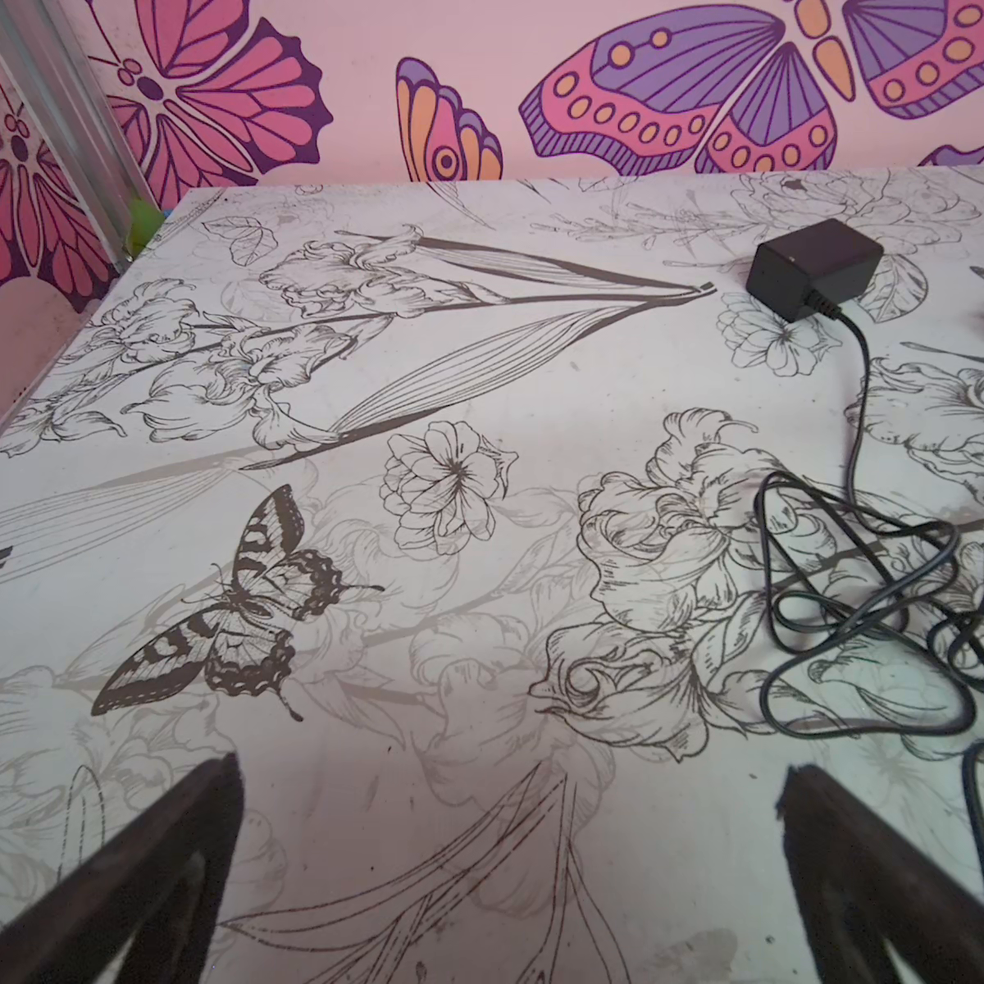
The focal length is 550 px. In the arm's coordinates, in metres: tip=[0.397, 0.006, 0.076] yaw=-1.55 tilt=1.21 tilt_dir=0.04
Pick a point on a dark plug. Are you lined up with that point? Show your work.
Dark plug: at (819, 257)
Going straight down, the gripper lands at: (511, 876)
Error right in the image ~ 0.152 m
Error up in the image ~ 0.223 m
Image right, in the arm's axes = (cos(yaw), sin(yaw)) = (cos(-1.55), sin(-1.55)) = (0.021, -1.000)
Image up, in the arm's axes = (-sin(yaw), cos(yaw)) = (1.000, 0.021)
Move = error right * image right + error up * image up = 0.152 * (0.021, -1.000) + 0.223 * (1.000, 0.021) = (0.226, -0.147) m
Goal = tip + move = (0.397, 0.006) + (0.226, -0.147) = (0.623, -0.141) m
Length of the move = sqrt(0.226**2 + (-0.147)**2) = 0.270 m
Lined up (within 0.02 m)? 0.270 >= 0.02, so no
